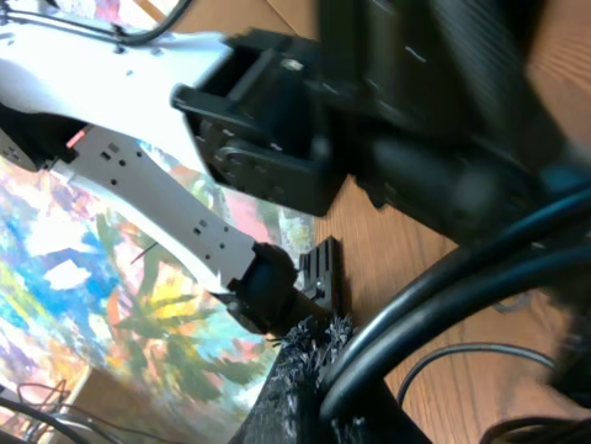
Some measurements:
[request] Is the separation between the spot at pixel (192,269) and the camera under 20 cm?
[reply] No.
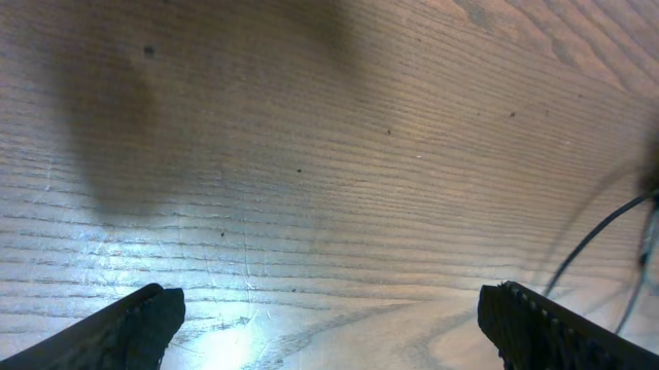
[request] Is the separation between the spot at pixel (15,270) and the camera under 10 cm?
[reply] No.
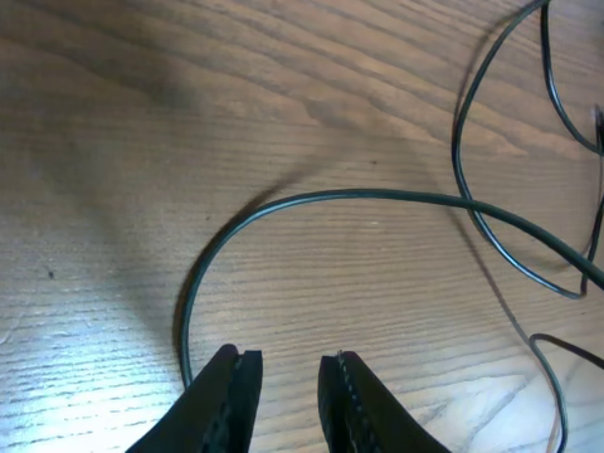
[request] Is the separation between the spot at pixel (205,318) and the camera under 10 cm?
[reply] No.
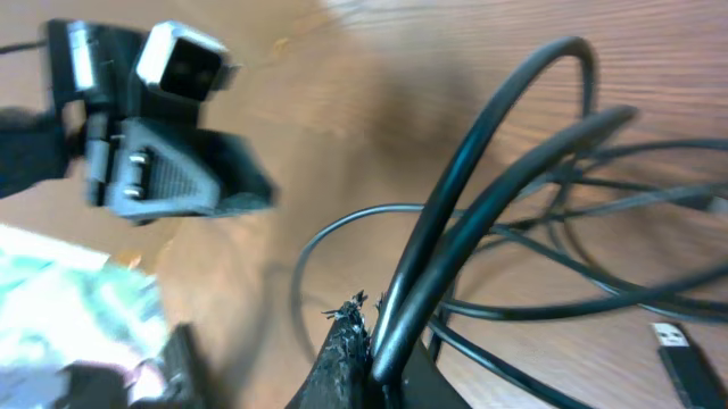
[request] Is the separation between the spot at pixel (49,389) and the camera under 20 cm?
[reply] No.
